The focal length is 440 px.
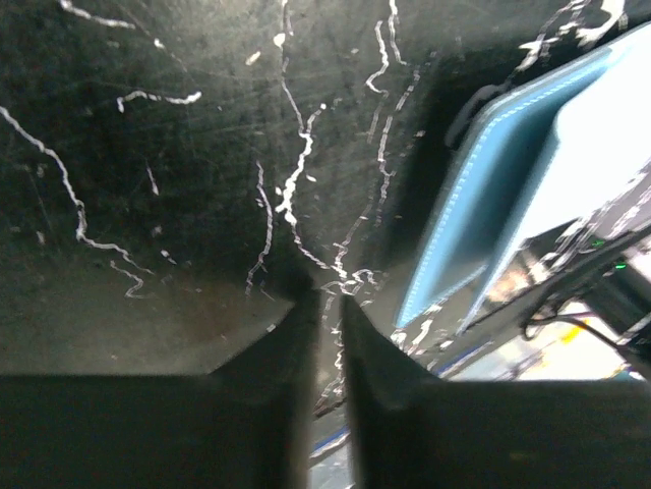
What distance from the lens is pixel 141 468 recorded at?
0.096ft

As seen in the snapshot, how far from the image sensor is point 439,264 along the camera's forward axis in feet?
0.52

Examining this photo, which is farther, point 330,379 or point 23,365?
point 330,379

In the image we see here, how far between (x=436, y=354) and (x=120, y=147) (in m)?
0.32

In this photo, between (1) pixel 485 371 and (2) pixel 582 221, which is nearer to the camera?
(2) pixel 582 221

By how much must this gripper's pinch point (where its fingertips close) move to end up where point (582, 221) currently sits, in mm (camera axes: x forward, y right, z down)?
(132, 167, -34)

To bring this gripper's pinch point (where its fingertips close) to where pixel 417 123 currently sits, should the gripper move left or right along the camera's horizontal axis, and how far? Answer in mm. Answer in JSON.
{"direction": "right", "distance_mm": 23}

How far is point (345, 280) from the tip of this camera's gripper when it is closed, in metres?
0.01

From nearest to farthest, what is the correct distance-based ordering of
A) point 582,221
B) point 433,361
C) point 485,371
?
point 582,221
point 433,361
point 485,371

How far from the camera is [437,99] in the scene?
0.11 metres

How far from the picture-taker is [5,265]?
78 millimetres

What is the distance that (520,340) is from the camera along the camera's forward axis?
526 millimetres

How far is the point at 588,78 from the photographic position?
119 millimetres

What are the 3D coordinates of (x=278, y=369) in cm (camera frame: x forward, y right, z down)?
(8.2, -0.9, 2.3)

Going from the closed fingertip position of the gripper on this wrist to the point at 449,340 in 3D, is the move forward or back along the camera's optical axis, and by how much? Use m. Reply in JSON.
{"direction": "forward", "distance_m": 0.185}

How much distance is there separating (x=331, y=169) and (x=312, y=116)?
0.02 m

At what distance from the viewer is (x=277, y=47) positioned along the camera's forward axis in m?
0.07

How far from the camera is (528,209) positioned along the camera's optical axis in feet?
0.47

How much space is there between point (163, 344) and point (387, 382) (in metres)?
0.07

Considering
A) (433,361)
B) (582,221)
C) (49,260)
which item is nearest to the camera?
(49,260)

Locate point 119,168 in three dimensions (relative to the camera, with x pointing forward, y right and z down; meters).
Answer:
(0.076, -0.035, -0.013)

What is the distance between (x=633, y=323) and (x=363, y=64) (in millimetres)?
446

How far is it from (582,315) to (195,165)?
1.561 feet

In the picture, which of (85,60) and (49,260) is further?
(49,260)

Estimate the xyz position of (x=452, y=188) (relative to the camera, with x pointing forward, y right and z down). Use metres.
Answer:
(0.121, 0.035, -0.015)

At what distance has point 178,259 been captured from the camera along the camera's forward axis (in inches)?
3.97
